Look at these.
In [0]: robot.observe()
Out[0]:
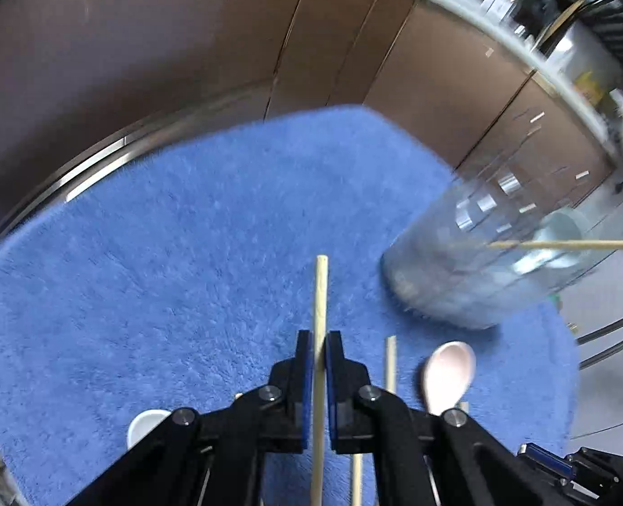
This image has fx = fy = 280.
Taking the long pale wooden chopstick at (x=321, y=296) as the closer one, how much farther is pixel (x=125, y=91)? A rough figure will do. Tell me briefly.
12 centimetres farther.
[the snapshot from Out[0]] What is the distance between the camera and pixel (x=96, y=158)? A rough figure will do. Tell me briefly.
Estimated at 26 centimetres.
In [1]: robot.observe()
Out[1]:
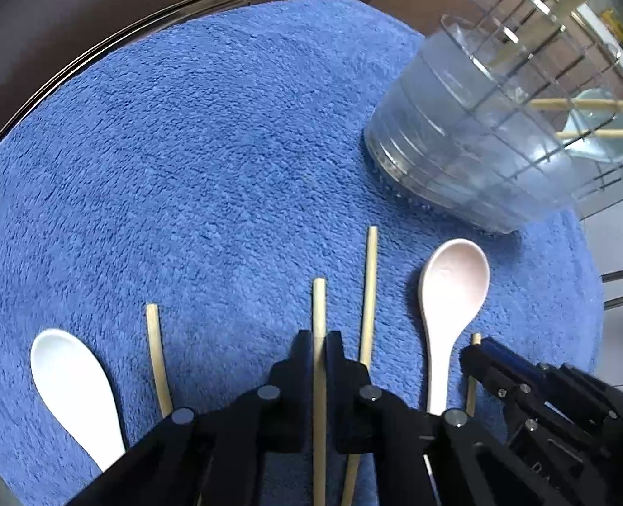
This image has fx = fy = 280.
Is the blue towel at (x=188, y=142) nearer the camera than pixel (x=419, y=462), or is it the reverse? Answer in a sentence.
The nearer one is pixel (x=419, y=462).
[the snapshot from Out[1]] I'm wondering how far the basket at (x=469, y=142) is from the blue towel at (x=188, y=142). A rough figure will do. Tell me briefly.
14 centimetres
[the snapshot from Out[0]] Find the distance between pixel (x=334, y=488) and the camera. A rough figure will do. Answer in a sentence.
It's 13 centimetres away.
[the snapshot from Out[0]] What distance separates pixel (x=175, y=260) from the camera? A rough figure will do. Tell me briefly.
Maybe 18 centimetres.
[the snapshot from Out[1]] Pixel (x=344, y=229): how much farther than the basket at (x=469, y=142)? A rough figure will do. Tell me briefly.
Something like 4 centimetres.
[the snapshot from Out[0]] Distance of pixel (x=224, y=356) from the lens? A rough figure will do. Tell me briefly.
16 centimetres, roughly.
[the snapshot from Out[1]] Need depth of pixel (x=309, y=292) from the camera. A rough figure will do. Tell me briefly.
About 13 centimetres from the camera.
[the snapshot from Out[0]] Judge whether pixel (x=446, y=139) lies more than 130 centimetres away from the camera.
No
